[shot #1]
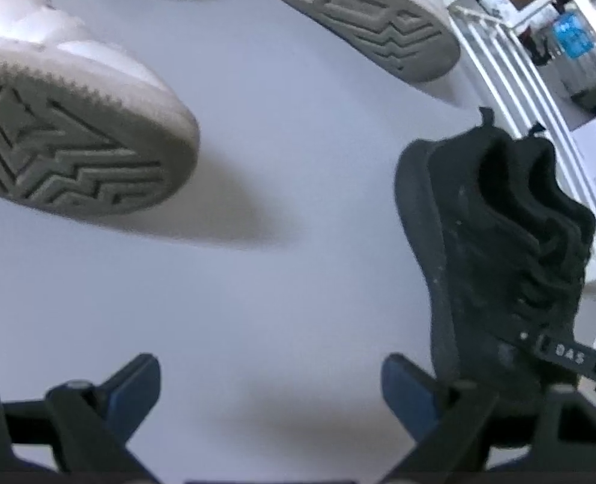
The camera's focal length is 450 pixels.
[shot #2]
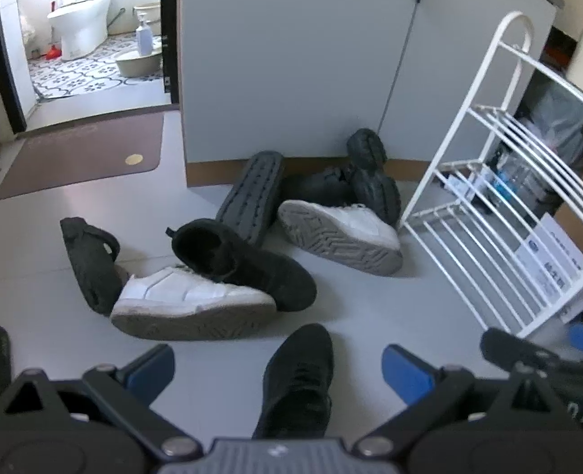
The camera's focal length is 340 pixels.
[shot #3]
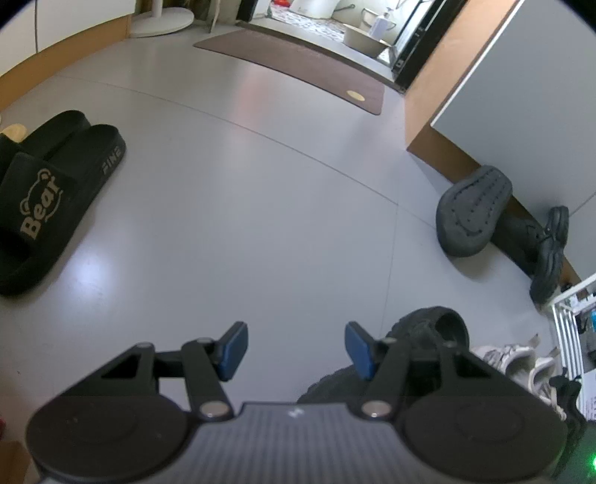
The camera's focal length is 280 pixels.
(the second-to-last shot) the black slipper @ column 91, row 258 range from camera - 552mm.
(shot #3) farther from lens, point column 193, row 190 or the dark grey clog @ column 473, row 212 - The dark grey clog @ column 473, row 212.
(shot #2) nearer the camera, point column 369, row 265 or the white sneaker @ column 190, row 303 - The white sneaker @ column 190, row 303.
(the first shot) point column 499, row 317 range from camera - 320mm.
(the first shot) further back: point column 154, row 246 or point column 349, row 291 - Point column 349, row 291.
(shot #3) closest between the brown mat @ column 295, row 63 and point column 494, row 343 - Point column 494, row 343.
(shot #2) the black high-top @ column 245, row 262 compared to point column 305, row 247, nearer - The black high-top @ column 245, row 262.
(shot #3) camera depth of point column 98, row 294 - 227mm.
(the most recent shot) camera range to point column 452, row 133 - 482mm.
